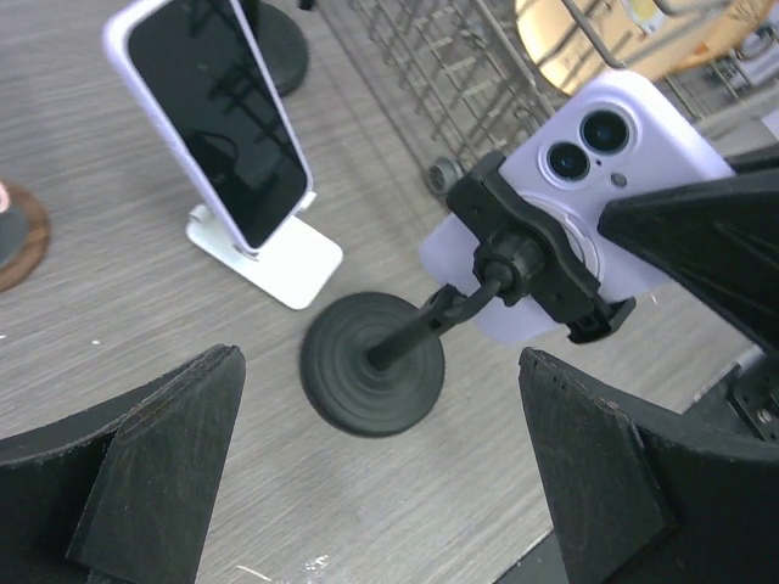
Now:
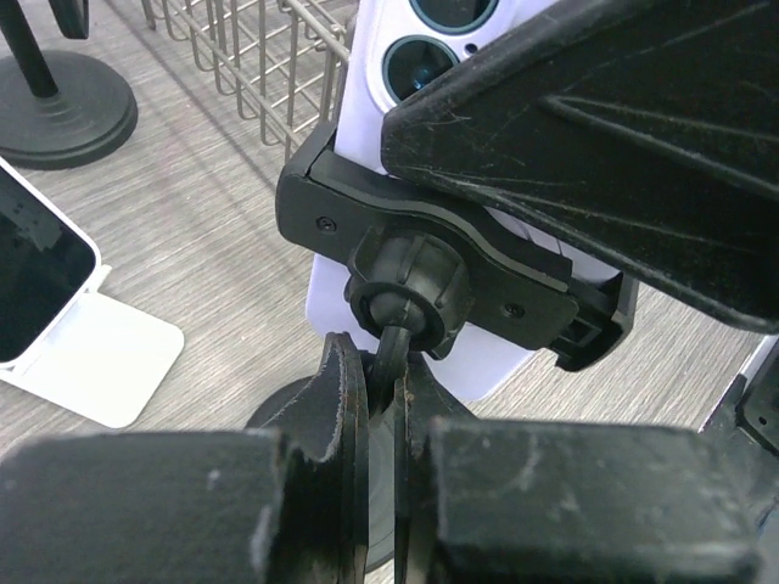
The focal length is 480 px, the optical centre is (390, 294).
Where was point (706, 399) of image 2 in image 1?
[705, 378]
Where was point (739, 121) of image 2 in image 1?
out of view
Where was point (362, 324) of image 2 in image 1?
moved
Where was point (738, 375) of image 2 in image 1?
[736, 365]
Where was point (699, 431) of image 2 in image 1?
[697, 399]
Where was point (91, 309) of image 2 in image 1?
hidden
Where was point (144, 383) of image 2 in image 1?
[314, 282]
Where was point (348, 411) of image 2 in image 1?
on the gripper
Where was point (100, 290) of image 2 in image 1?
hidden
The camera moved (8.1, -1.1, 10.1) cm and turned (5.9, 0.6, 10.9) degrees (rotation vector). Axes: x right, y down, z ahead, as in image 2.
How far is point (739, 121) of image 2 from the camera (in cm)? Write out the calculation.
Same point in image 1: out of view, so can't triangulate
Depth ≈ 7.0 cm
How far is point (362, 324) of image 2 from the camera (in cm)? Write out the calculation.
Same point in image 1: it moved, so can't triangulate
Depth ≈ 13.0 cm
